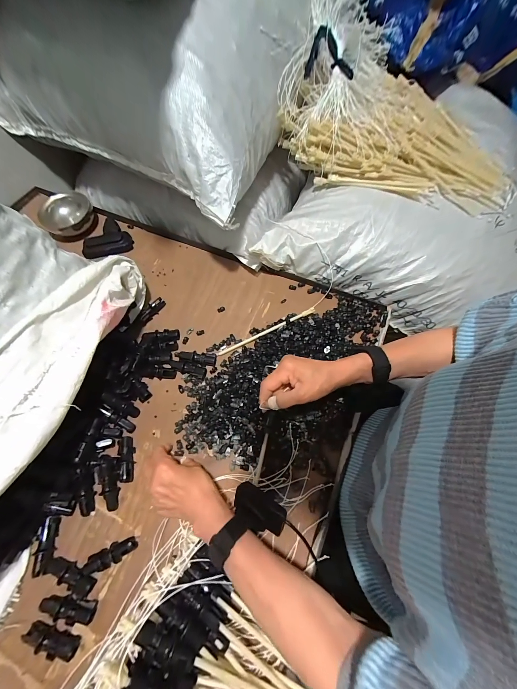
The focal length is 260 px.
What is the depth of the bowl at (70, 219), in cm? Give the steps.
Opposite edges: (37, 216), (96, 216)
Real size ≈ 13.8 cm
Size in the image = 96 - 37 = 59 px
Distance from the camera = focal length × real size / size in the image = 260 × 13.8 / 59 = 60.8 cm
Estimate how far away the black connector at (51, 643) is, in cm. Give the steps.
Opposite edges: (23, 634), (74, 655)
Real size ≈ 6.8 cm
Size in the image = √((74 - 23)² + (655 - 634)²) = 55 px
Distance from the camera = focal length × real size / size in the image = 260 × 6.8 / 55 = 32.1 cm
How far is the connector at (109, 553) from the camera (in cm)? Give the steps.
Opposite edges: (82, 571), (137, 540)
Real size ≈ 8.7 cm
Size in the image = √((137 - 82)² + (571 - 540)²) = 63 px
Distance from the camera = focal length × real size / size in the image = 260 × 8.7 / 63 = 35.9 cm
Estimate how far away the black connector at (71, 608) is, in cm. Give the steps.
Opposite edges: (39, 604), (94, 615)
Real size ≈ 7.2 cm
Size in the image = √((94 - 39)² + (615 - 604)²) = 56 px
Distance from the camera = focal length × real size / size in the image = 260 × 7.2 / 56 = 33.4 cm
